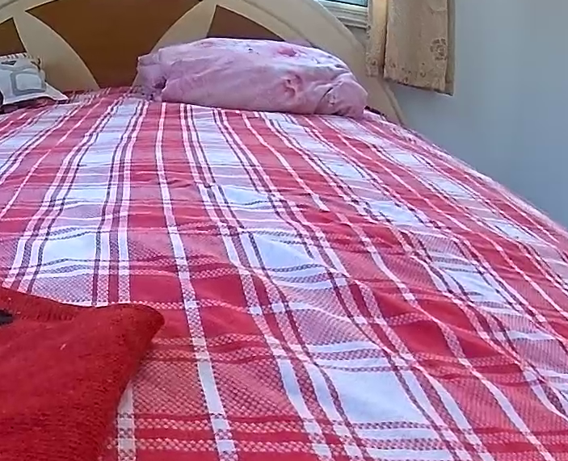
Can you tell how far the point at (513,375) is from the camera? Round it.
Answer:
approximately 11 inches
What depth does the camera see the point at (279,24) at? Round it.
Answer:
approximately 62 inches
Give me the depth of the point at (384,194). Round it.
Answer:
approximately 24 inches
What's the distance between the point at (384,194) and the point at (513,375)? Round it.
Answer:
approximately 14 inches
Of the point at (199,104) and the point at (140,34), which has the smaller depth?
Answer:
the point at (199,104)
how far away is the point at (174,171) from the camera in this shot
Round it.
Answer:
approximately 23 inches
